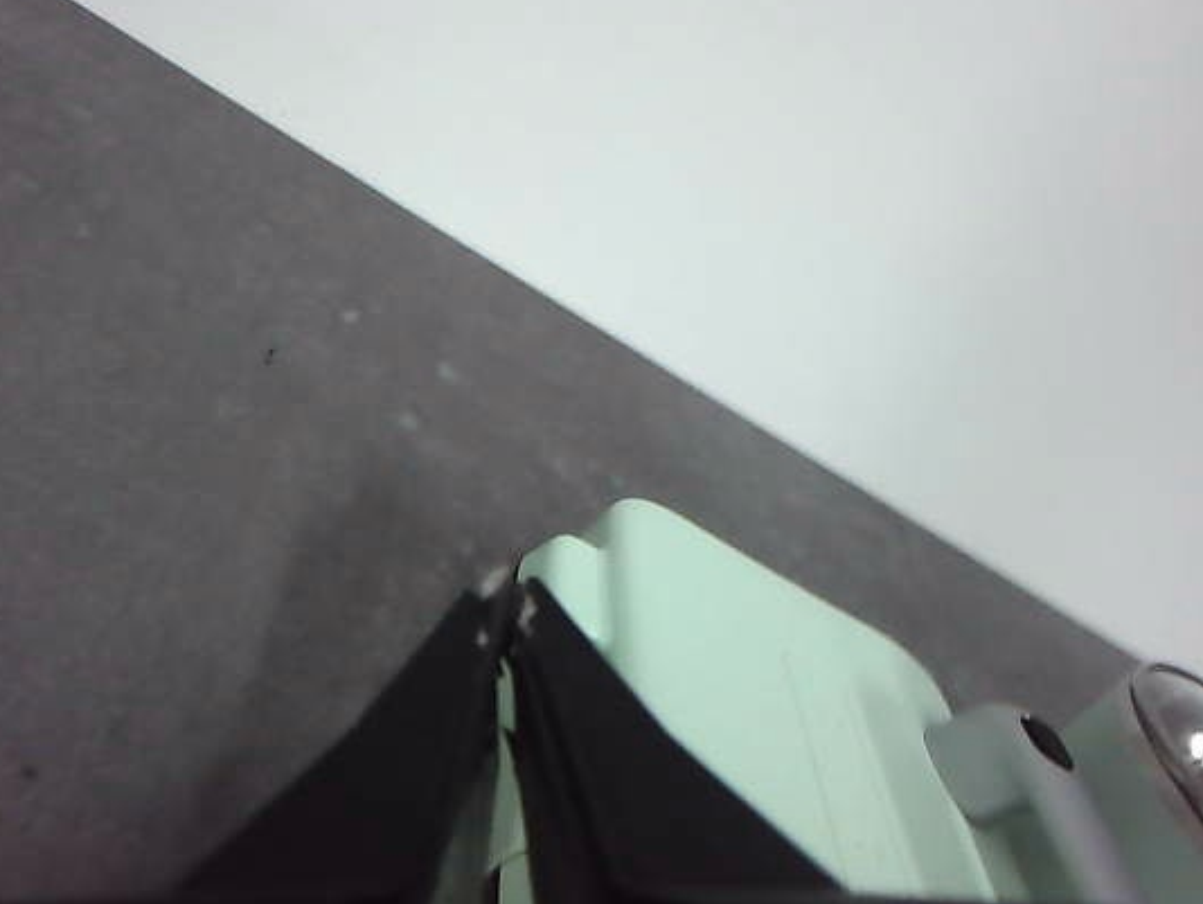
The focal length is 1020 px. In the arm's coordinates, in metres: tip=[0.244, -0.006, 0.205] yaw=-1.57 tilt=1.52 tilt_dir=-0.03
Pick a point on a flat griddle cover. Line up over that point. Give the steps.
Flat griddle cover: pixel (746, 695)
Spot straight below the gripper: below the image
Offset right in the image ≈ 0.146 m
Offset up in the image ≈ 0.149 m
Image right, in the arm's axes = (cos(yaw), sin(yaw)) = (cos(-1.57), sin(-1.57)) = (0.001, -1.000)
Image up, in the arm's axes = (-sin(yaw), cos(yaw)) = (1.000, 0.001)
Move = offset right × image right + offset up × image up = 0.146 × (0.001, -1.000) + 0.149 × (1.000, 0.001) = (0.149, -0.146) m
New position = tip + move = (0.244, -0.006) + (0.149, -0.146) = (0.393, -0.152) m
Length of the move = √(0.149² + (-0.146)²) = 0.209 m
Lined up to begin with (within 0.02 m)? 0.209 ≥ 0.02, so no
